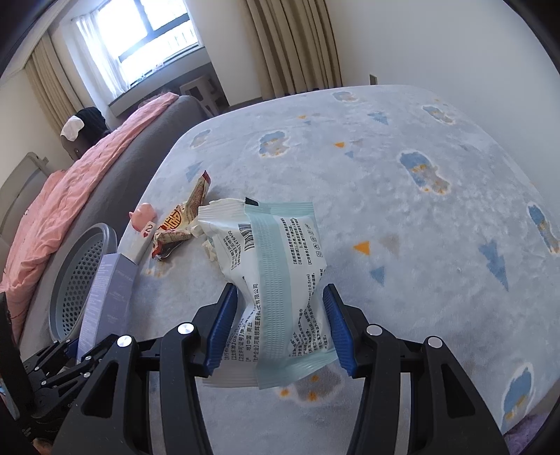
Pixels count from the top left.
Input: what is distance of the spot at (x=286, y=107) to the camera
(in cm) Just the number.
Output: 41.6
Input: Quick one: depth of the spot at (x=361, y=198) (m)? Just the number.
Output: 0.215
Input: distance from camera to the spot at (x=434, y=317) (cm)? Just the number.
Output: 12.7
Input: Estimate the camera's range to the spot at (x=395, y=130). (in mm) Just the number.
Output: 278
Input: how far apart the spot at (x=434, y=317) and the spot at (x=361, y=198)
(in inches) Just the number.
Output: 5.5
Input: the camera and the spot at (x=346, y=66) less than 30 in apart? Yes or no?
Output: no
